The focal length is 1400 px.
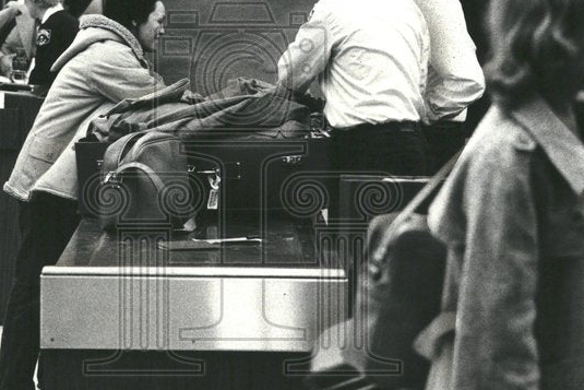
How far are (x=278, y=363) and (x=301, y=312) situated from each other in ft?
0.50

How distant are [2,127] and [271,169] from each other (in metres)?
2.58

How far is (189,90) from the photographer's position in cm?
491

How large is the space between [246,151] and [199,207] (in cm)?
27

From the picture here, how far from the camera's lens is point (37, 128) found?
4.97 meters

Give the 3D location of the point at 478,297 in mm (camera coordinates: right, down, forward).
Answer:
(346, 190, 2613)

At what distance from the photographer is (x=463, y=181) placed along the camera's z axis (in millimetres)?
2683

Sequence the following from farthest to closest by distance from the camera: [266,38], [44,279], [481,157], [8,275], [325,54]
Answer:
[8,275] > [266,38] > [325,54] > [44,279] > [481,157]

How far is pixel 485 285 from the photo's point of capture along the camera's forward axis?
2.60 m

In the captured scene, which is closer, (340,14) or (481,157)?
(481,157)

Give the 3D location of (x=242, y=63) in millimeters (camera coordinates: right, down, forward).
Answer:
(-197, -525, 5617)

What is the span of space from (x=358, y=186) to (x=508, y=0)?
3.67 feet

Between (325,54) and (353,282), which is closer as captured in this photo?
(353,282)

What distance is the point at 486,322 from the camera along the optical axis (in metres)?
2.61

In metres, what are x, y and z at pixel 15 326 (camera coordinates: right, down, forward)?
(-1.01, 0.48, 5.11)

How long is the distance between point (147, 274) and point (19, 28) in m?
5.56

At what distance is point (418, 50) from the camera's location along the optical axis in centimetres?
469

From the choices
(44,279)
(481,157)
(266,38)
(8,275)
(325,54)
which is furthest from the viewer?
(8,275)

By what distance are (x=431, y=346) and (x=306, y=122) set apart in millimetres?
1998

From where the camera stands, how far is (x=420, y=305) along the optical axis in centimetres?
284

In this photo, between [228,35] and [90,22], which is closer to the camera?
[90,22]

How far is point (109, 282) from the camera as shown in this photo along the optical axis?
3532mm

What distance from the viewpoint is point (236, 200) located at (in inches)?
174
